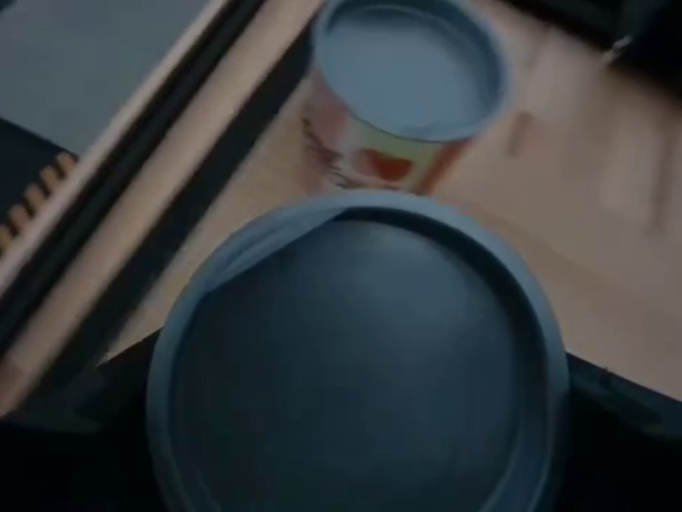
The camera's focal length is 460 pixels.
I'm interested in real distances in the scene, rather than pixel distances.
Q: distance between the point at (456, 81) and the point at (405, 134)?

around 0.029 metres

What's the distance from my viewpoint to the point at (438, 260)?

around 0.076 metres

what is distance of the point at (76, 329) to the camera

around 0.282 metres

